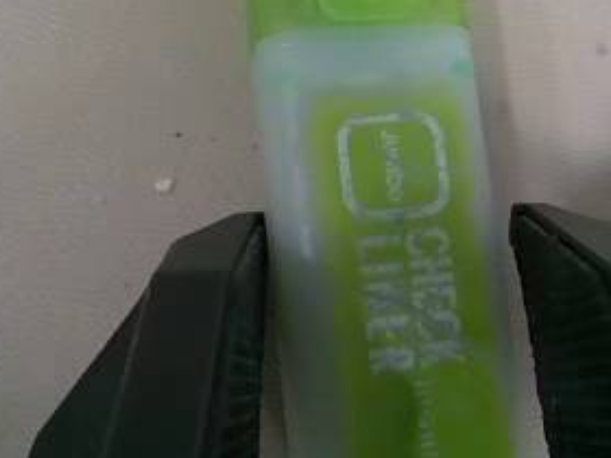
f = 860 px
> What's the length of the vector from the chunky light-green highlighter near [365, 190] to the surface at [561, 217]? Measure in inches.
0.8 in.
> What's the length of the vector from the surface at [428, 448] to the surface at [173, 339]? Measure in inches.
1.2 in.
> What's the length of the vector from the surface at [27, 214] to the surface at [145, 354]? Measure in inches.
1.4 in.
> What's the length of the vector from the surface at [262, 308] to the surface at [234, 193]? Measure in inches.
0.7 in.
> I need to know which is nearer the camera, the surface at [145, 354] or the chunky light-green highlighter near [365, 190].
The surface at [145, 354].
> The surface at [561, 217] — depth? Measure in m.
0.087 m.
